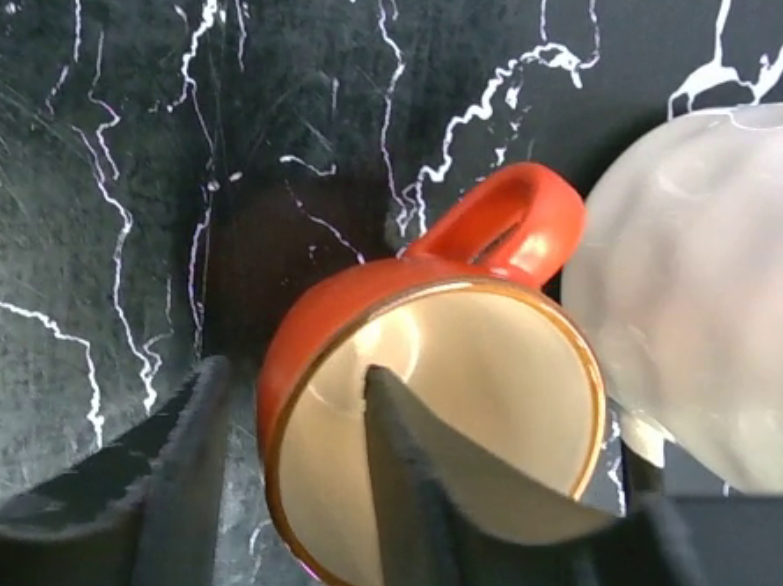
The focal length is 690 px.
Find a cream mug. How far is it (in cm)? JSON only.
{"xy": [711, 275], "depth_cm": 12.8}
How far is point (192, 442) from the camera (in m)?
0.101
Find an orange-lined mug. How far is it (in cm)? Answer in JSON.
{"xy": [454, 315], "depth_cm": 15.0}
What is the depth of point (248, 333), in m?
0.165
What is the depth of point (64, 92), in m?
0.141
